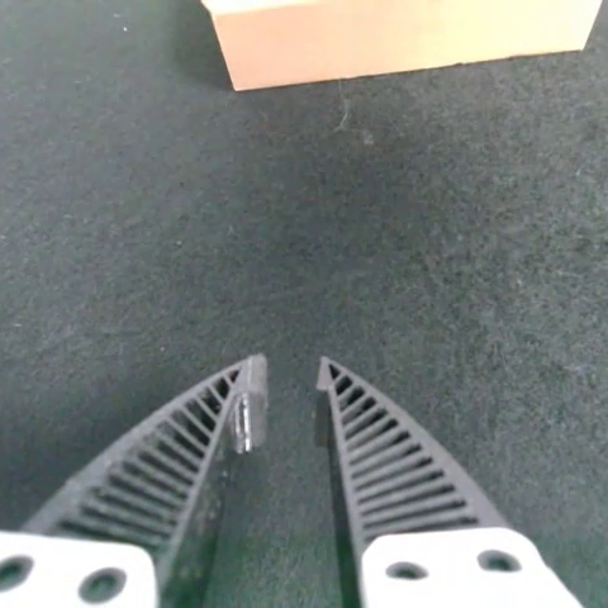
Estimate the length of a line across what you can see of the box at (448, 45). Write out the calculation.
Physical span: about 14.8 cm
Endpoints: (221, 45), (584, 45)
Span in pixels = 584 - 221 = 363 px
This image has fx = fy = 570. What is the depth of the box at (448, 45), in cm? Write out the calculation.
Distance = focal length * physical span / span in pixels = 570 * 14.8 / 363 = 23.2 cm
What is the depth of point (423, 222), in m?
0.204
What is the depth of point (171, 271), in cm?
20.6
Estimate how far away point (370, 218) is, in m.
0.207
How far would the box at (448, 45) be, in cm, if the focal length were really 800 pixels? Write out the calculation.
Distance = focal length * physical span / span in pixels = 800 * 14.8 / 363 = 32.6 cm
